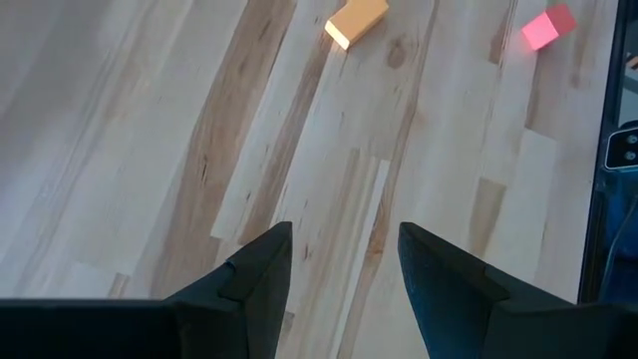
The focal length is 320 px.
Aiming the tool tip at the red block without moving forward requires 227 millimeters to the right and 97 millimeters up.
Projected onto the approach axis, the distance from the fingertips to the red block comes to 267 millimeters.
